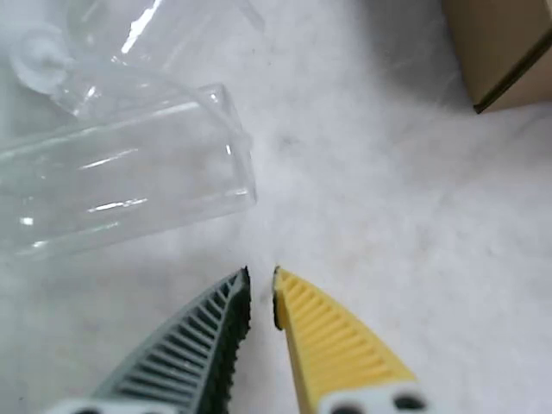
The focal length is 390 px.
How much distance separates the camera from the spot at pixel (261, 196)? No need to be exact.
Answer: Close to 18 centimetres.
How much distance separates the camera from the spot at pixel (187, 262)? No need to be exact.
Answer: Close to 18 centimetres.
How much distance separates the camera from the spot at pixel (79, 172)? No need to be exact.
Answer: Close to 19 centimetres.
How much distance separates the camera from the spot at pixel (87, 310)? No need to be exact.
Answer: Close to 18 centimetres.
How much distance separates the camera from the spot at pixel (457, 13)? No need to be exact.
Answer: Close to 17 centimetres.
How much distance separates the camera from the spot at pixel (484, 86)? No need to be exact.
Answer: Close to 16 centimetres.
